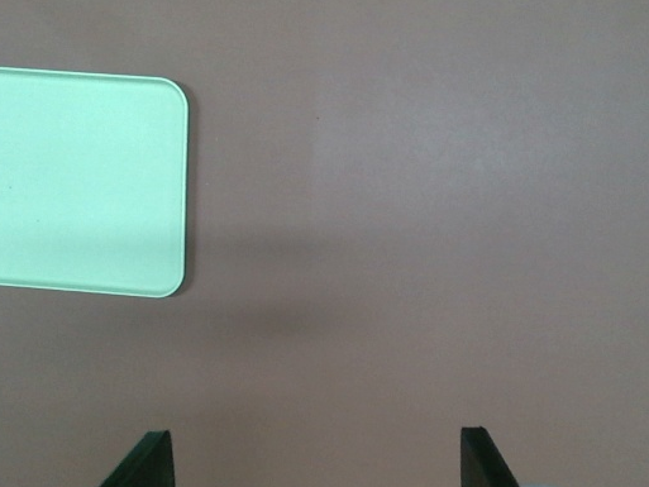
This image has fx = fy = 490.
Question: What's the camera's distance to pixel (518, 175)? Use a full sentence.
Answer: Pixel (518, 175) is at a depth of 0.573 metres.

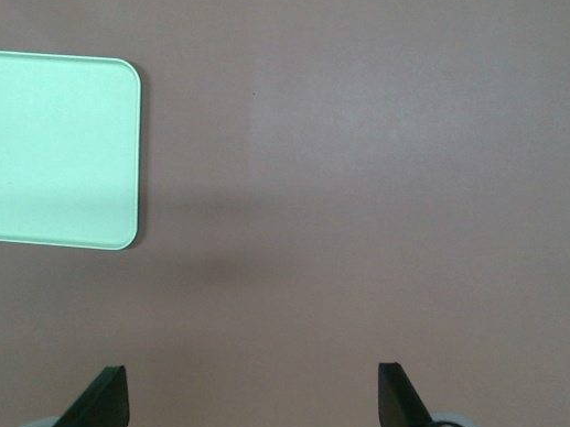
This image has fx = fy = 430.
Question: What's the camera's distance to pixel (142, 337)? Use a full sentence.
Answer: Pixel (142, 337) is at a depth of 0.639 metres.

